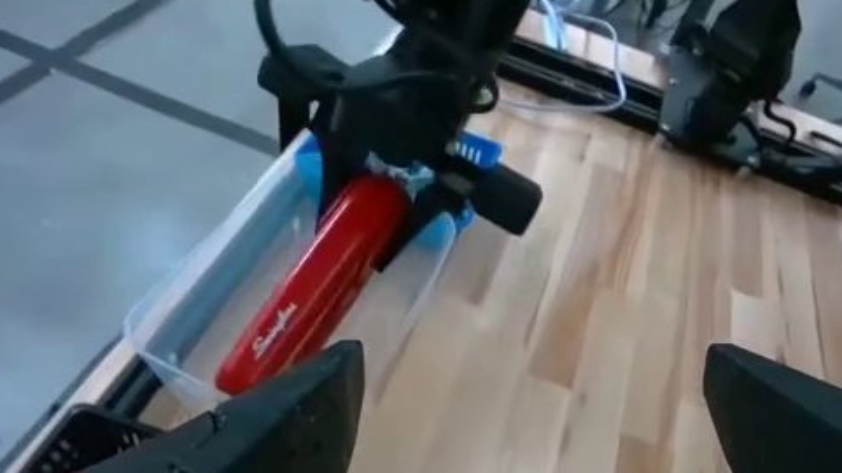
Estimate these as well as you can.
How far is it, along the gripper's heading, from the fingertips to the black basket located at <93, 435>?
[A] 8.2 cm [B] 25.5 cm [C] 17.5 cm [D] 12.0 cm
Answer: [C] 17.5 cm
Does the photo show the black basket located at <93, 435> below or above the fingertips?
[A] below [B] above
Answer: [A] below
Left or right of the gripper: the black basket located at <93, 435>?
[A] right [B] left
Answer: [B] left
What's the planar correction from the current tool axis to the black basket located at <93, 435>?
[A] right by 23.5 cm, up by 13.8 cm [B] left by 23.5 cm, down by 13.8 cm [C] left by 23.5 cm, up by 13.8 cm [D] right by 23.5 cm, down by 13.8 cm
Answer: [B] left by 23.5 cm, down by 13.8 cm
